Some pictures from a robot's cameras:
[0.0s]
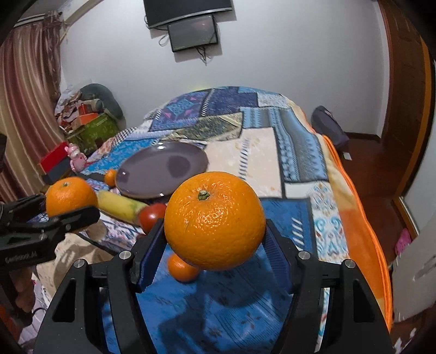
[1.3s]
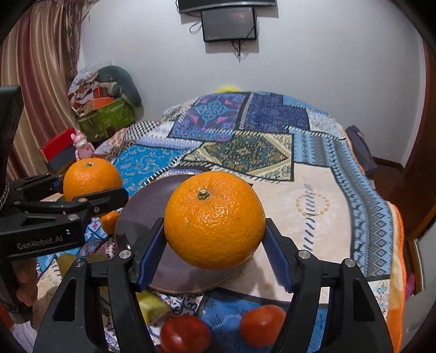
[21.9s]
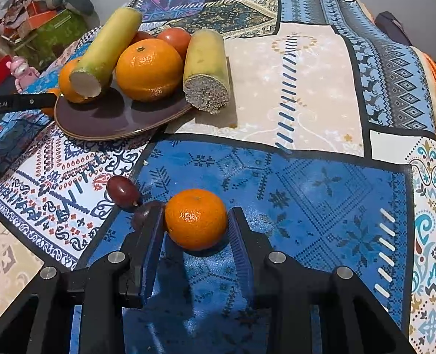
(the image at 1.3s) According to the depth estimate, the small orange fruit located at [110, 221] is 8in from the camera.
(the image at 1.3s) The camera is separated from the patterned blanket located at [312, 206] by 8in.
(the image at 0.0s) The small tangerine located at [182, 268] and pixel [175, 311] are 2in apart.
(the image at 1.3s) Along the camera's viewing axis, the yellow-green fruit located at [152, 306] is 5in out.
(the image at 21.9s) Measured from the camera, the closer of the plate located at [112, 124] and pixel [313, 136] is pixel [313, 136].
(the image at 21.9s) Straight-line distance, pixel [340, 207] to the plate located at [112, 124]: 8in.
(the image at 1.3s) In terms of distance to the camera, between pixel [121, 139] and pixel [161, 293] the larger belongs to pixel [121, 139].
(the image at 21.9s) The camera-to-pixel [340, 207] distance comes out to 5in.
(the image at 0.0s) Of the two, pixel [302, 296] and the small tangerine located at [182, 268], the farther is the small tangerine located at [182, 268].
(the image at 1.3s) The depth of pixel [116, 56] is 46in.
